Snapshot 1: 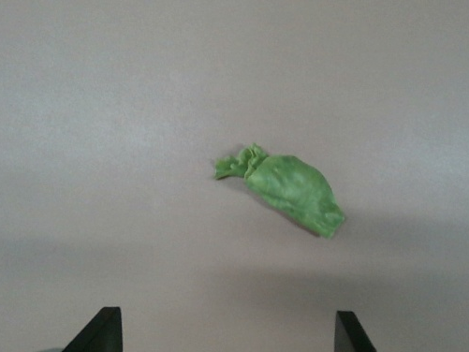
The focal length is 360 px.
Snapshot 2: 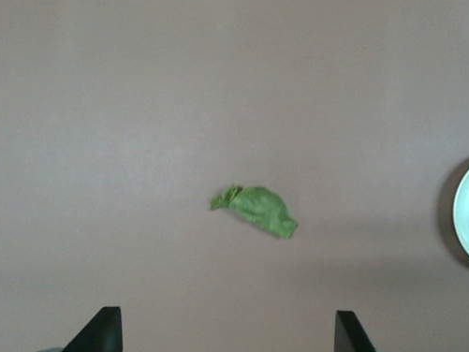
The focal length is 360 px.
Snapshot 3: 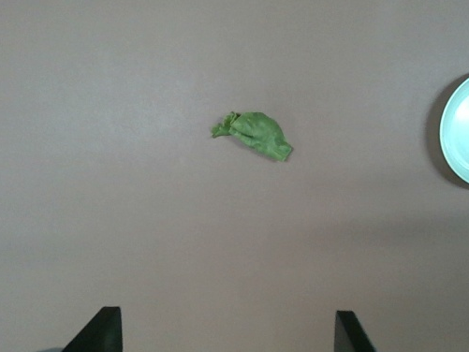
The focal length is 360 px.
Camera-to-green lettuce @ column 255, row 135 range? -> Approx. 60.0cm
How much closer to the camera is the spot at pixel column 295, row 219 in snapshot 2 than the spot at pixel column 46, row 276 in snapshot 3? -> 11.1cm
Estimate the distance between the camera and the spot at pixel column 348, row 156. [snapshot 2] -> Approx. 56.6cm
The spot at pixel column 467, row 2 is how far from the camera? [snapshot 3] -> Approx. 56.8cm
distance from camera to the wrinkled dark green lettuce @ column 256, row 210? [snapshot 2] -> Approx. 55.1cm
